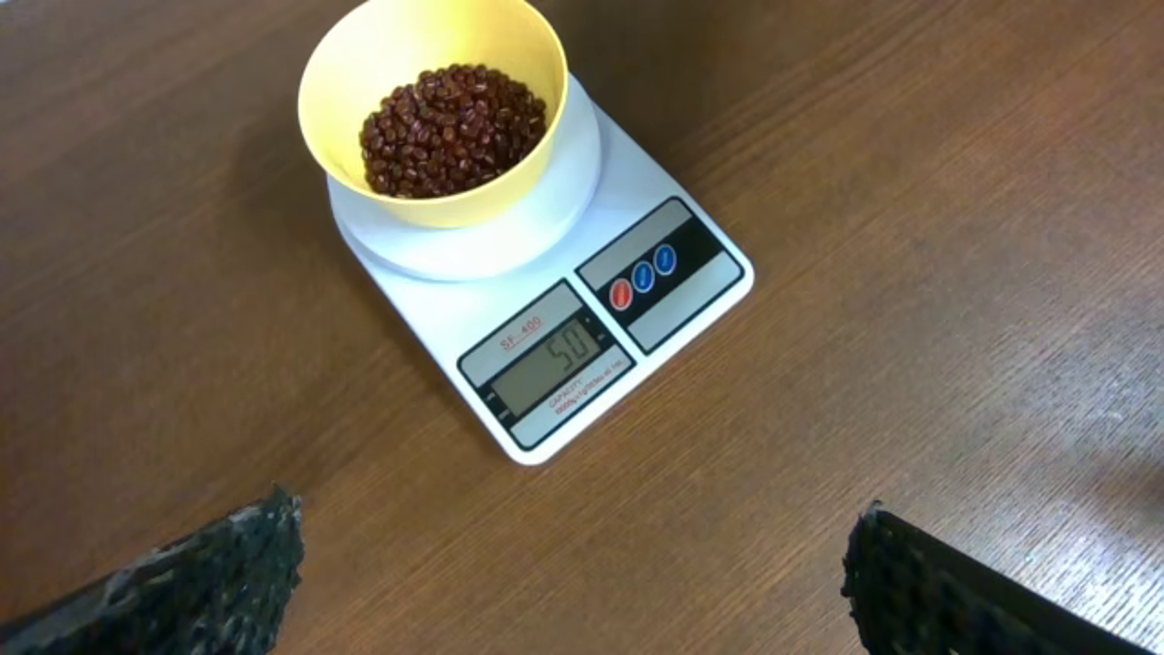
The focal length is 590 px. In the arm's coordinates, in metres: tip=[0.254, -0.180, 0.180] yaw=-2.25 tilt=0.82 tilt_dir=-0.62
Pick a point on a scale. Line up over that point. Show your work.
Scale: pixel (551, 299)
Spot straight below the gripper: (607, 546)
Gap right in the image ≈ -0.026 m
Gap up in the image ≈ 0.113 m
Image right, in the arm's axes = (cos(yaw), sin(yaw)) = (cos(-2.25), sin(-2.25)) = (-0.628, -0.778)
Image up, in the arm's axes = (-sin(yaw), cos(yaw)) = (0.778, -0.628)
Move = gap right × image right + gap up × image up = -0.026 × (-0.628, -0.778) + 0.113 × (0.778, -0.628) = (0.104, -0.051) m
New position = tip + move = (0.254, -0.180) + (0.104, -0.051) = (0.358, -0.231) m
Length of the move = √(0.104² + (-0.051)²) = 0.116 m
Lined up before moving (within 0.02 m)? 0.116 ≥ 0.02, so no
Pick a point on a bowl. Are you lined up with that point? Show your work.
Bowl: pixel (402, 37)
Spot straight below the gripper: (607, 546)
Gap right in the image ≈ -0.097 m
Gap up in the image ≈ 0.234 m
Image right, in the arm's axes = (cos(yaw), sin(yaw)) = (cos(-2.25), sin(-2.25)) = (-0.628, -0.778)
Image up, in the arm's axes = (-sin(yaw), cos(yaw)) = (0.778, -0.628)
Move = gap right × image right + gap up × image up = -0.097 × (-0.628, -0.778) + 0.234 × (0.778, -0.628) = (0.243, -0.071) m
New position = tip + move = (0.254, -0.180) + (0.243, -0.071) = (0.497, -0.251) m
Length of the move = √(0.243² + (-0.071)²) = 0.253 m
Lined up (within 0.02 m)? 0.253 ≥ 0.02, so no
